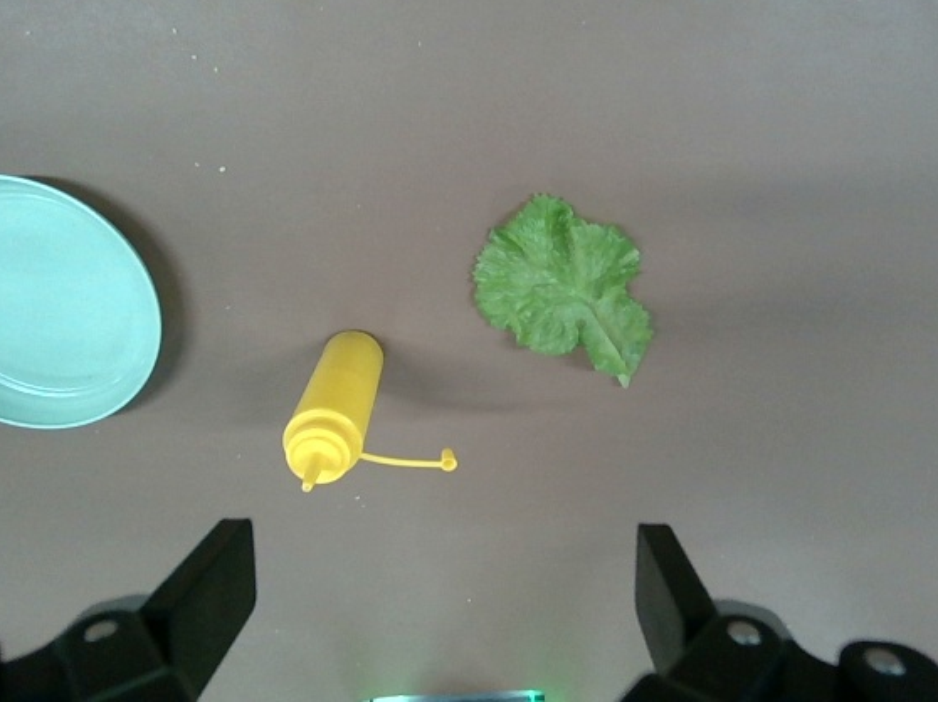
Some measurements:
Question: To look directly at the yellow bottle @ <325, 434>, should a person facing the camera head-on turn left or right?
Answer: right

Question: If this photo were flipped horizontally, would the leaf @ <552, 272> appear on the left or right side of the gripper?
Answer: left

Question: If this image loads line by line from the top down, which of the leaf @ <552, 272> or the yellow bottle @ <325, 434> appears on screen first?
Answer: the leaf

